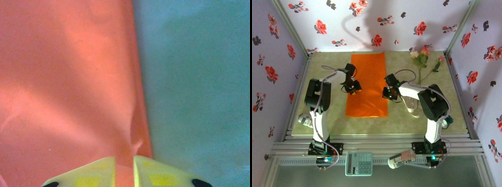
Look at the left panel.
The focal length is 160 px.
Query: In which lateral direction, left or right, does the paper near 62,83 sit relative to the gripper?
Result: left
